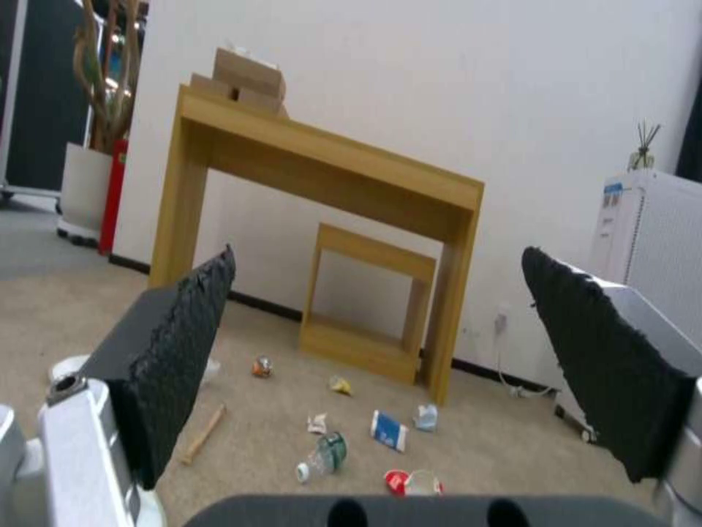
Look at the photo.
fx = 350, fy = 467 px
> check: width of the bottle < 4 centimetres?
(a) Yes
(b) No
(b)
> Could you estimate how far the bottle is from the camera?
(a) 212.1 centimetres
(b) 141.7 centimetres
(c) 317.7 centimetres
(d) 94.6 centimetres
(d)
